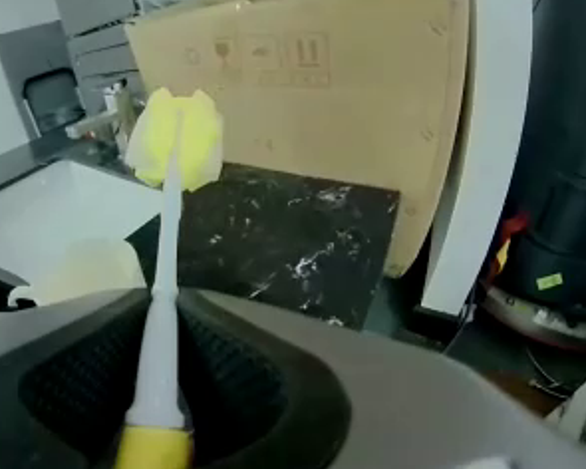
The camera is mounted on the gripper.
pixel (277, 134) distance from viewpoint (cm) ... 42.7
which farther the brush at pixel (157, 312) vs pixel (390, 227) ... pixel (390, 227)
pixel (225, 92) depth (from camera) (cm) ... 40.2
far object pixel (328, 336) vs pixel (54, 74) ... pixel (54, 74)
the brush at pixel (157, 312) to pixel (225, 92) dist (cm) ... 38.1
pixel (30, 24) z-depth (cm) ... 132.0
pixel (149, 92) depth (from camera) (cm) ... 47.6
